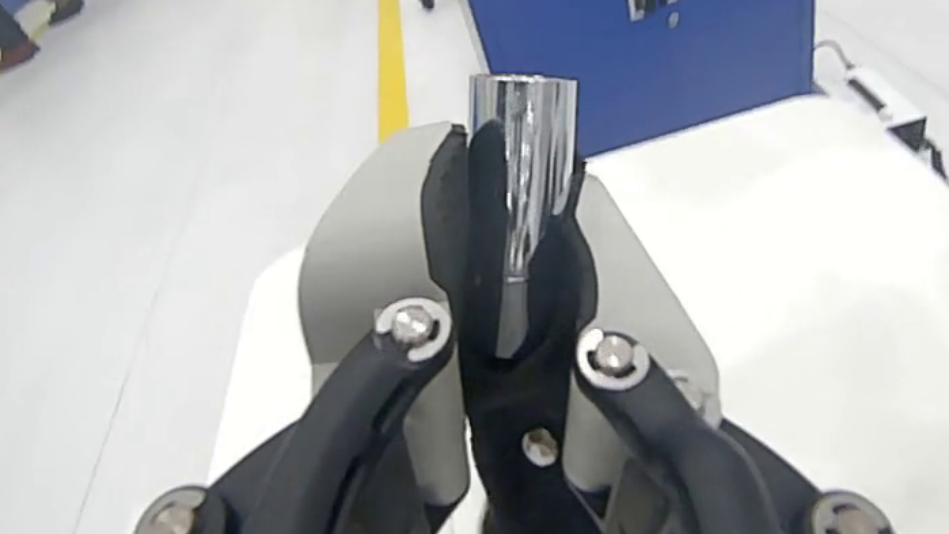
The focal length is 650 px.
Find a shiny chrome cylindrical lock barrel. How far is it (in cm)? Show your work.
Position in the image: (530, 131)
Edge pixels: (524, 75), (524, 340)
Span in the image = 340 - 75 = 265 px
Actual span ≈ 4.6 cm
Depth = focal length * actual span / span in the image = 650 * 4.6 / 265 = 11.3 cm
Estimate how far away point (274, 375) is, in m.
0.524
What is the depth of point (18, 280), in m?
1.874
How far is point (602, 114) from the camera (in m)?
1.258
